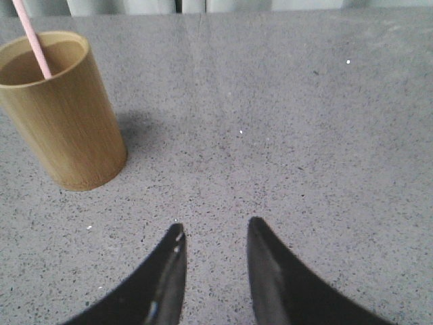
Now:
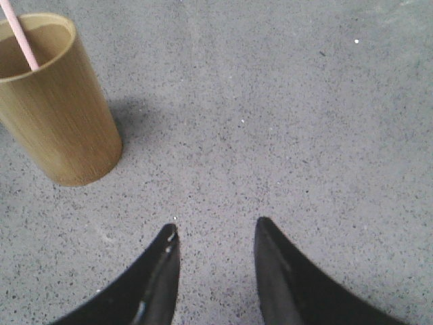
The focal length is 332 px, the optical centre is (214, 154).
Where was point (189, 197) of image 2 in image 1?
[190, 200]
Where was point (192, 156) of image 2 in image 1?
[193, 163]
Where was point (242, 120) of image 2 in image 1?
[240, 131]
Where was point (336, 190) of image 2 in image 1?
[330, 194]
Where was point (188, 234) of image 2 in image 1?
[188, 235]
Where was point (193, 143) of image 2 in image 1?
[194, 151]
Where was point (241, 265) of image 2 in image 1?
[239, 263]
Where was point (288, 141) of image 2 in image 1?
[284, 150]
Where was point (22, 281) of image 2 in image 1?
[27, 278]
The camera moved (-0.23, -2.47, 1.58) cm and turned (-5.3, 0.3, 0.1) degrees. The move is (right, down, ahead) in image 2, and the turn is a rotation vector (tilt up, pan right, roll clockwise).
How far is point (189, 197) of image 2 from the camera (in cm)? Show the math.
Match in image 1: (190, 200)
Lens distortion: small
Corrected for the turn = (190, 200) rotated by (5.3, -0.3, -0.1) degrees = (189, 169)
Parallax in y = 169 - 197 = -28 px
Pixels from centre = 169 - 154 = 15 px
Depth = (focal length · move down - pixels from centre · move ahead) / parallax = (332 · (-2.47) - 15 · 1.58) / (-28) = (-820.04 - 23.7) / (-28) = -843.74 / (-28) = 30.1 cm
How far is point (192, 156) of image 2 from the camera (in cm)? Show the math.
Match in image 1: (193, 163)
Lens distortion: small
Corrected for the turn = (193, 163) rotated by (5.3, -0.3, -0.1) degrees = (191, 132)
Parallax in y = 132 - 156 = -24 px
Pixels from centre = 132 - 154 = -22 px
Depth = (focal length · move down - pixels from centre · move ahead) / parallax = (332 · (-2.47) - (-22) · 1.58) / (-24) = (-820.04 - (-34.76)) / (-24) = -785.28 / (-24) = 32.7 cm
